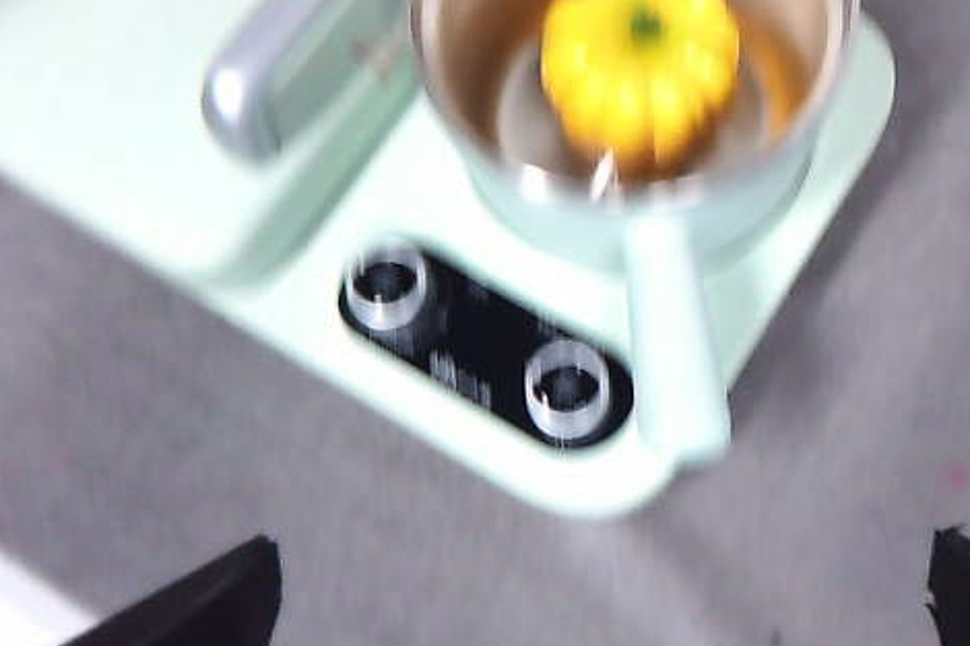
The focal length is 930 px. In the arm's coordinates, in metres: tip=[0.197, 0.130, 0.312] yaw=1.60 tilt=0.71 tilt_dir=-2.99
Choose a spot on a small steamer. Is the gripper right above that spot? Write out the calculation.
Small steamer: at (640, 54)
Going straight down, the gripper lands at: (672, 633)
Error right in the picture: about -0.006 m
Error up in the picture: about 0.205 m
Picture right, in the arm's axes = (cos(yaw), sin(yaw)) = (cos(1.60), sin(1.60)) = (-0.029, 1.000)
Picture up, in the arm's axes = (-sin(yaw), cos(yaw)) = (-1.000, -0.029)
Move = error right * picture right + error up * picture up = -0.006 * (-0.029, 1.000) + 0.205 * (-1.000, -0.029) = (-0.205, -0.012) m
Target = tip + move = (0.197, 0.130) + (-0.205, -0.012) = (-0.008, 0.118) m
Length of the move = sqrt((-0.205)^2 + (-0.012)^2) = 0.205 m
Lined up (within 0.02 m)? 0.205 >= 0.02, so no
